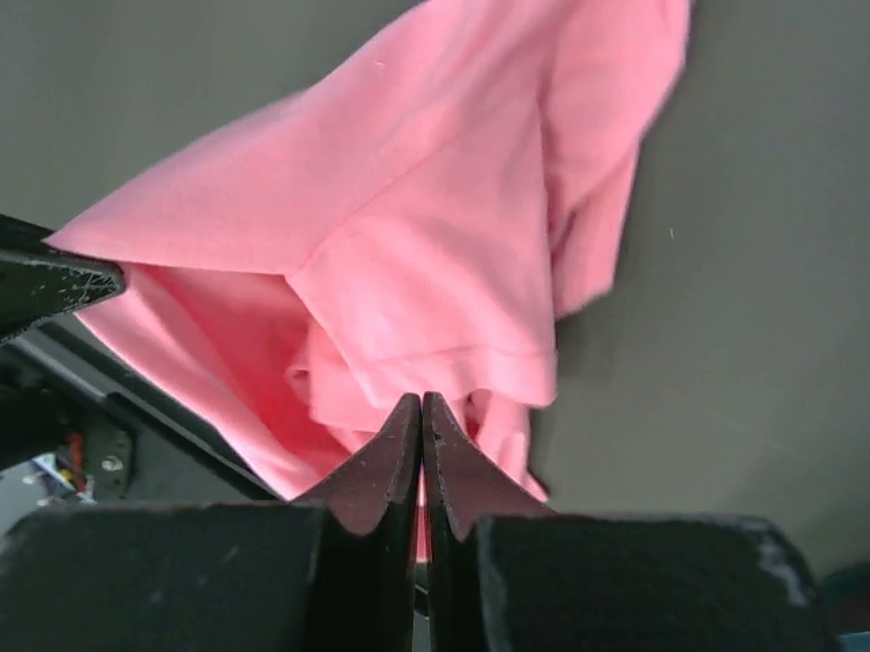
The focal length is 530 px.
| the pink cloth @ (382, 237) left-right offset from the gripper axis | Left by 19 mm. |
| the pink cloth approach depth from the fingertips | 100 mm. |
